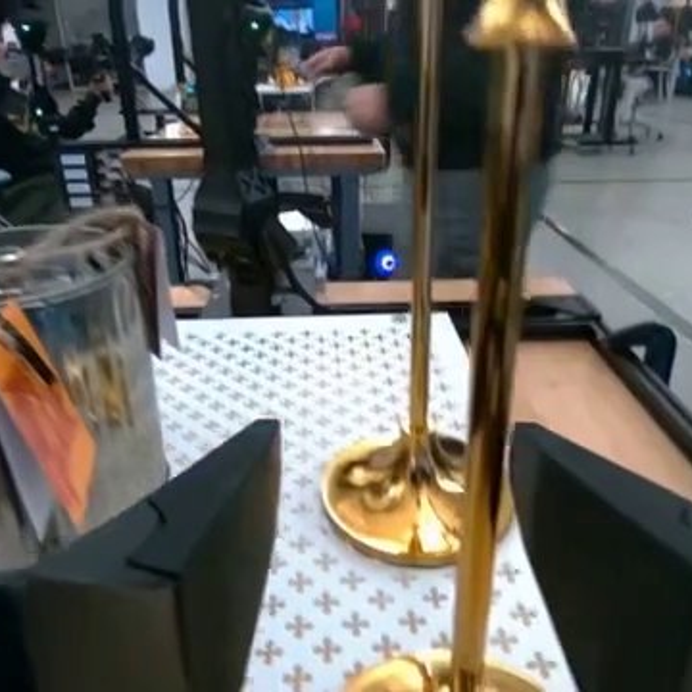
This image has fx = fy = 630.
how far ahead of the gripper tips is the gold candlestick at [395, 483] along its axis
about 84 mm
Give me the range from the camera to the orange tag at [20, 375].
about 143 mm
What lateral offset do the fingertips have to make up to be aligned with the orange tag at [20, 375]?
left by 85 mm
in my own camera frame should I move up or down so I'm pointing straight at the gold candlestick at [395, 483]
down
